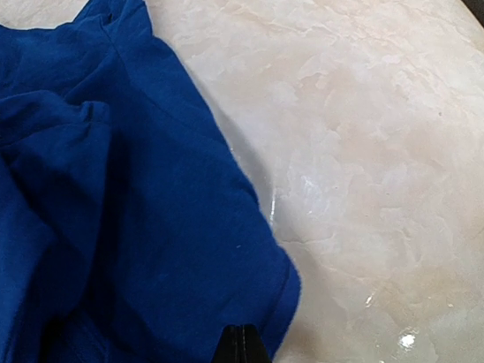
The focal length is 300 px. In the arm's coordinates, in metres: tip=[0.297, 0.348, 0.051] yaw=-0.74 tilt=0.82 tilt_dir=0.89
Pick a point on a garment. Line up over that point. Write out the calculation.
Garment: at (111, 241)
Where the gripper would land: (241, 326)
Offset right in the picture ≈ -0.063 m
Offset up in the picture ≈ 0.040 m
Picture right, in the arm's axes = (cos(yaw), sin(yaw)) = (cos(-0.74), sin(-0.74)) = (0.738, -0.674)
Picture up, in the arm's axes = (-sin(yaw), cos(yaw)) = (0.674, 0.738)
Move = offset right · picture right + offset up · picture up = -0.063 · (0.738, -0.674) + 0.040 · (0.674, 0.738) = (-0.020, 0.072) m
Target = tip + move = (0.297, 0.348) + (-0.020, 0.072) = (0.277, 0.420) m
Distance to move = √((-0.020)² + 0.072²) = 0.075 m
Lined up before the move (within 0.02 m)? 0.075 ≥ 0.02, so no
